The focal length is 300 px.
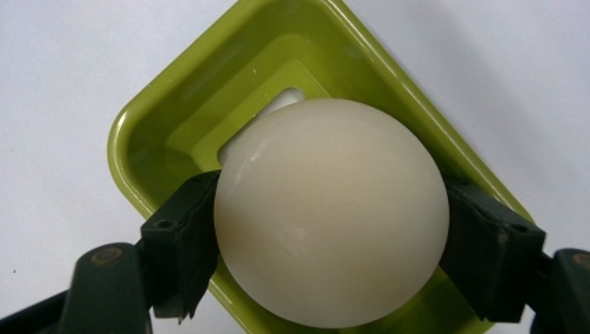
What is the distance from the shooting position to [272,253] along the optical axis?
74mm

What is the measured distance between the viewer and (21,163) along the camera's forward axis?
0.134 meters

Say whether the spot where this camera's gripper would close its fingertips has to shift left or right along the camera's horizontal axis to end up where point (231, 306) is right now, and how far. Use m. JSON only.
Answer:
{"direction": "left", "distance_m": 0.029}

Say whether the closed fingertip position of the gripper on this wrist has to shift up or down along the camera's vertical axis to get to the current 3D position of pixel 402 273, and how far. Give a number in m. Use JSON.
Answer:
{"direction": "down", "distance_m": 0.019}

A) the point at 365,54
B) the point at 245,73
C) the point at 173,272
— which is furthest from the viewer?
the point at 245,73

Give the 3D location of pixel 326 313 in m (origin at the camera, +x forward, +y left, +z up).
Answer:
(0.074, -0.008, -0.036)

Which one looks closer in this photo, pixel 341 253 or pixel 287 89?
pixel 341 253

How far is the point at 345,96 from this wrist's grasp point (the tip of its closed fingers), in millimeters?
36

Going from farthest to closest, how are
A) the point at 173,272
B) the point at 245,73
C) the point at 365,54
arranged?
the point at 245,73 > the point at 365,54 > the point at 173,272

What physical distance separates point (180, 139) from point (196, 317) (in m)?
0.078

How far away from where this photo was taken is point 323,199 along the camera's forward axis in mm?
71

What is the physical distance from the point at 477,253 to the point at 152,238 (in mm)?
75

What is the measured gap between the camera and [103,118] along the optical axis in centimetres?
13.1

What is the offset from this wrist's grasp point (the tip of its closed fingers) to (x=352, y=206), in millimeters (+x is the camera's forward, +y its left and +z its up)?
(-41, -5, -3)

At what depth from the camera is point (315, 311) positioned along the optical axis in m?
0.075

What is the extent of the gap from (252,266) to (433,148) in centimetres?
6.8

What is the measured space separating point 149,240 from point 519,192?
5.43 inches

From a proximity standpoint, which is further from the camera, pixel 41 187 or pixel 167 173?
pixel 41 187

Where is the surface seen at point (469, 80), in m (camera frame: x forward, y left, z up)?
(0.123, -0.071, 0.035)

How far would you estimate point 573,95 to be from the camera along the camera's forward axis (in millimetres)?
121

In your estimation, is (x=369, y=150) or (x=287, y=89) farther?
(x=287, y=89)

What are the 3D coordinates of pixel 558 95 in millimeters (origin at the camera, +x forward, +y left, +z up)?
(121, -107, 29)

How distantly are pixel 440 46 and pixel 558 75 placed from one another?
0.049 metres

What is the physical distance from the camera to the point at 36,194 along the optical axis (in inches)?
5.29

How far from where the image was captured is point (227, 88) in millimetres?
114

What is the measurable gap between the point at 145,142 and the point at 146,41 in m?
0.053

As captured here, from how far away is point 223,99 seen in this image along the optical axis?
11.6 cm
